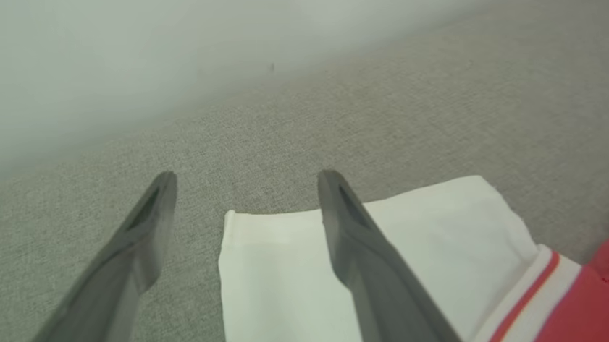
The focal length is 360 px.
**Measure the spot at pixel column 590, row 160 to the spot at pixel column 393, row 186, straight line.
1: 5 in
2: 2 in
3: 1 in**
1

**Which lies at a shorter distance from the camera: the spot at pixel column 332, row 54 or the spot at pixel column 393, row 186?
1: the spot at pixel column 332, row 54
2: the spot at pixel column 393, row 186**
2

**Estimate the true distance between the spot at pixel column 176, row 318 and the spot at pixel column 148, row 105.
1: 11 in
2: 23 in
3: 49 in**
1

